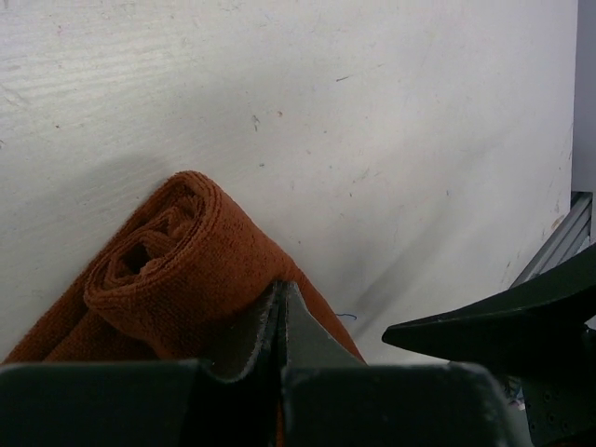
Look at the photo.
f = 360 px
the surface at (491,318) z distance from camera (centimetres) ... 17.1
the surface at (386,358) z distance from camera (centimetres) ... 27.1
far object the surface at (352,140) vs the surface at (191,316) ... surface at (352,140)
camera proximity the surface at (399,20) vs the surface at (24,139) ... surface at (24,139)
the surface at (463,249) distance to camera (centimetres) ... 32.3
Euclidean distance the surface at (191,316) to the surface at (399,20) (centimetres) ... 21.3
